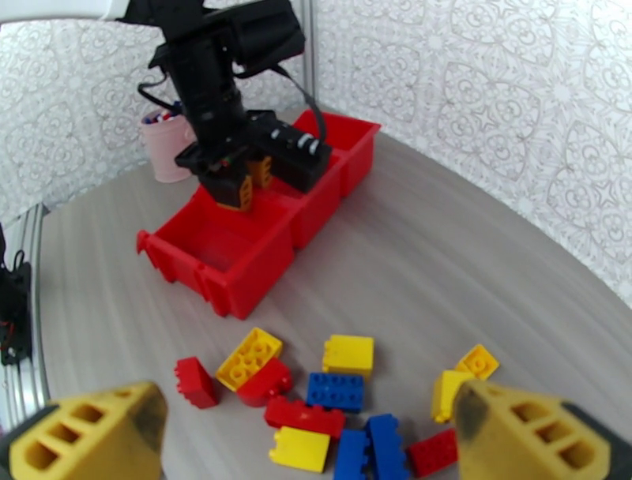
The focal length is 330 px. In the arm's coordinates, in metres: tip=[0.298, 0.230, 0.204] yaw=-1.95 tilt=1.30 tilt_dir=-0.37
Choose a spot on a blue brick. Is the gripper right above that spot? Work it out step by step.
Blue brick: at (332, 391)
Spot straight below the gripper: (323, 470)
Offset right in the picture ≈ 0.008 m
Offset up in the picture ≈ 0.074 m
Picture right, in the arm's axes = (cos(yaw), sin(yaw)) = (cos(-1.95), sin(-1.95)) = (-0.370, -0.929)
Picture up, in the arm's axes = (-sin(yaw), cos(yaw)) = (0.929, -0.370)
Move = offset right × picture right + offset up × picture up = 0.008 × (-0.370, -0.929) + 0.074 × (0.929, -0.370) = (0.066, -0.035) m
Goal = tip + move = (0.298, 0.230) + (0.066, -0.035) = (0.364, 0.195) m
Length of the move = √(0.066² + (-0.035)²) = 0.075 m
Lined up (within 0.02 m)? 0.075 ≥ 0.02, so no
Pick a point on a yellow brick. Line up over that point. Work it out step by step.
Yellow brick: at (260, 346)
Spot straight below the gripper: (323, 470)
Offset right in the picture ≈ -0.059 m
Offset up in the picture ≈ 0.123 m
Picture right, in the arm's axes = (cos(yaw), sin(yaw)) = (cos(-1.95), sin(-1.95)) = (-0.370, -0.929)
Picture up, in the arm's axes = (-sin(yaw), cos(yaw)) = (0.929, -0.370)
Move = offset right × picture right + offset up × picture up = -0.059 × (-0.370, -0.929) + 0.123 × (0.929, -0.370) = (0.136, 0.009) m
Goal = tip + move = (0.298, 0.230) + (0.136, 0.009) = (0.434, 0.239) m
Length of the move = √(0.136² + 0.009²) = 0.136 m
Lined up to begin with (within 0.02 m)? 0.136 ≥ 0.02, so no
